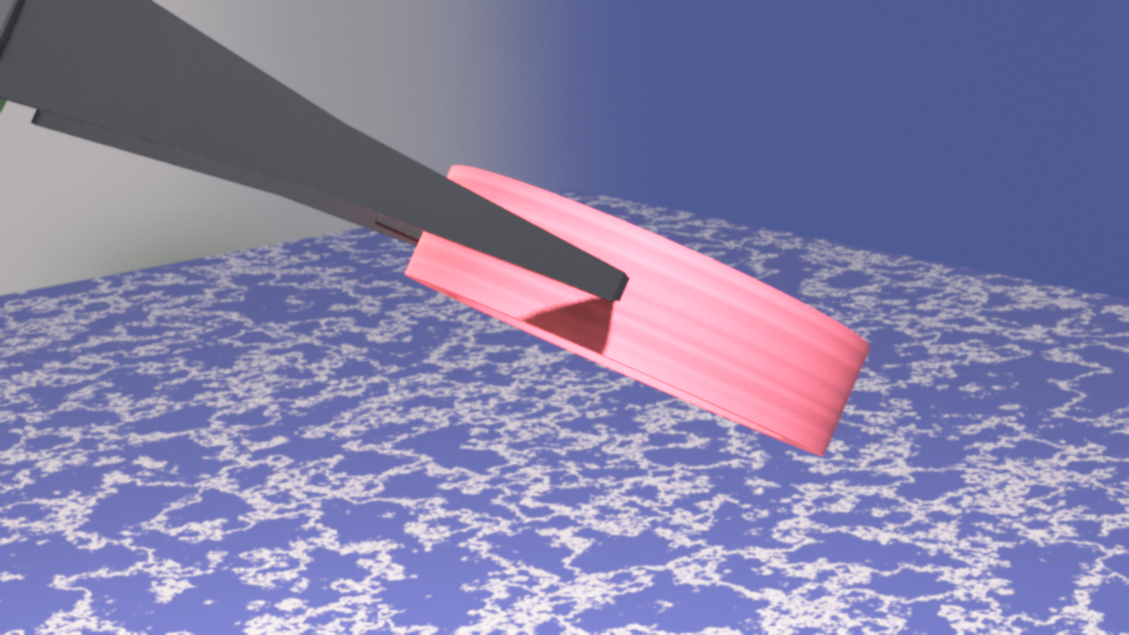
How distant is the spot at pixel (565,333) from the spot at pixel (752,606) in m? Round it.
2.6

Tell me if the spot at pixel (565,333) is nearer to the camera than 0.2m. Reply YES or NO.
NO

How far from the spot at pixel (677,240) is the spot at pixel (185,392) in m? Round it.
1.8

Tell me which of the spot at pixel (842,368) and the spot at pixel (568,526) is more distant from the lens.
spot at pixel (568,526)

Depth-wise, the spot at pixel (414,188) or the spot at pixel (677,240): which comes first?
spot at pixel (414,188)

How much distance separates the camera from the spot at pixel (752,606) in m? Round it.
2.9

